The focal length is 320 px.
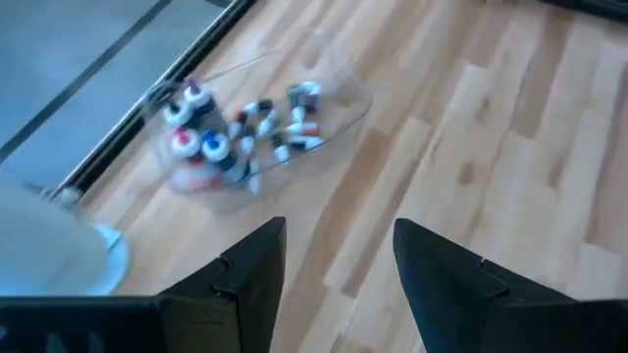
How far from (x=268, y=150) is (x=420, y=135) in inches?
8.93

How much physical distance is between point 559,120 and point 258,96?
0.465m

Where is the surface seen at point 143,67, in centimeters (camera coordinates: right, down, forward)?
(-103.6, -67.2, 189.3)

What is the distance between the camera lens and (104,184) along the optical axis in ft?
1.510

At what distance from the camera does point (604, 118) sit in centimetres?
47.3

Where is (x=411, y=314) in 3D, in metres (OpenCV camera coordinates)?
(0.113, 0.160, 0.374)

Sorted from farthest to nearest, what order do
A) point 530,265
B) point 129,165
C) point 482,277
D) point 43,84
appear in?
1. point 43,84
2. point 129,165
3. point 530,265
4. point 482,277

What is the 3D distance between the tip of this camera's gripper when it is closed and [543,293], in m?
0.059

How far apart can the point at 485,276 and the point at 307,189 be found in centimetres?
38.0

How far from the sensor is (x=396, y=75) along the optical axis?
52.0 cm

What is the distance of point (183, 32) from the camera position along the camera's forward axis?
199.7 centimetres

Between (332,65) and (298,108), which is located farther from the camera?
(332,65)

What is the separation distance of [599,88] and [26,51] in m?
2.925

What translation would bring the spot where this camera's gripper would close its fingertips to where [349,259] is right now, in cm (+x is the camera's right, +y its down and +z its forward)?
(3.2, 8.3, 29.4)

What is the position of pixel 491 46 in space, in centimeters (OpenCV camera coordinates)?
(29.9, -22.7, 53.9)

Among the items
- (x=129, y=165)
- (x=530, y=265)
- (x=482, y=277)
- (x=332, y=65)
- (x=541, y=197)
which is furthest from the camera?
(x=332, y=65)

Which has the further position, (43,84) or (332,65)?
(43,84)

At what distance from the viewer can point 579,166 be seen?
443 millimetres

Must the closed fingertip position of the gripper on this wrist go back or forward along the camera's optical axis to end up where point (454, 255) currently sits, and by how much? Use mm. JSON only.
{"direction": "back", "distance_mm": 31}

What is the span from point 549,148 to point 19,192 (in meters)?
0.629

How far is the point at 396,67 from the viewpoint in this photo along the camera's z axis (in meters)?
0.527

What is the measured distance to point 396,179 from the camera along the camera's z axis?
0.445 meters

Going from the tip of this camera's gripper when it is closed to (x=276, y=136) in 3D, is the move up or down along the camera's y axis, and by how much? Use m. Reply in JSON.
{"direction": "up", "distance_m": 0.083}

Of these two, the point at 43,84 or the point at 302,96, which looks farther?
the point at 43,84

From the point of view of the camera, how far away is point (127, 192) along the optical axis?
0.454 m

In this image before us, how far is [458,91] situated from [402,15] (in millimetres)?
189

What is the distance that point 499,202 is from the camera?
0.426m
